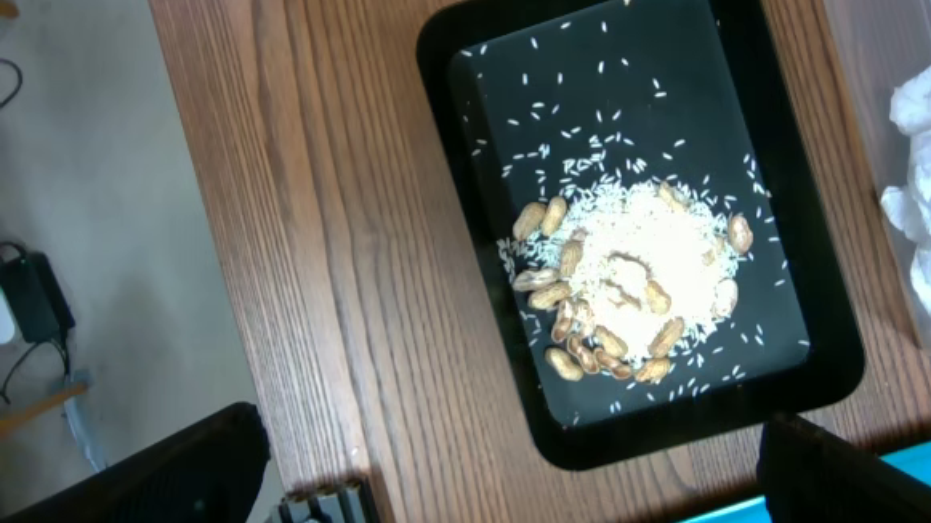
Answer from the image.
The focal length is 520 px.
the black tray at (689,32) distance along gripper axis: 0.272 m
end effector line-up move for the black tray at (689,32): Right by 0.108 m; up by 0.051 m
